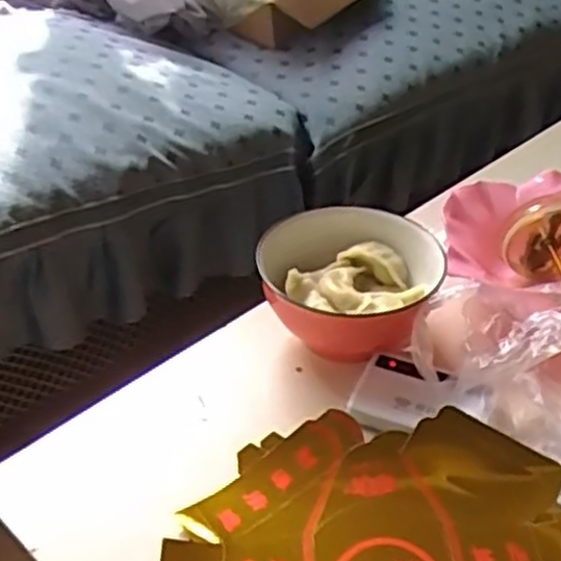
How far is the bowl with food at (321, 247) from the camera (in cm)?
57.7
